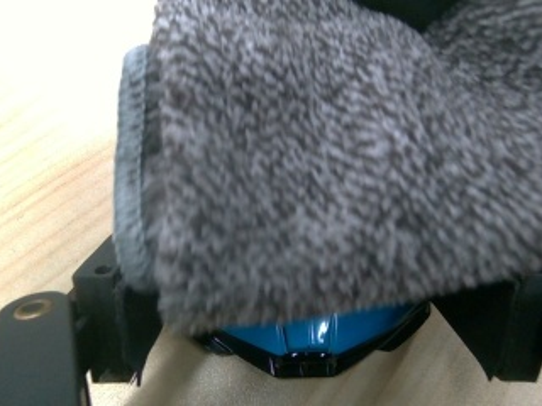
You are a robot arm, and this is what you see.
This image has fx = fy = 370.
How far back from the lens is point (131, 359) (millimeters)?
69
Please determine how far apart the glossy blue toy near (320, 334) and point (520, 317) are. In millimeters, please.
36
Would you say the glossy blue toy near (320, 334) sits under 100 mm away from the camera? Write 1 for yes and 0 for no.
1
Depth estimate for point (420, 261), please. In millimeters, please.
64
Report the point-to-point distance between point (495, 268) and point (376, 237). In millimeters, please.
21
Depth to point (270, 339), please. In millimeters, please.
74
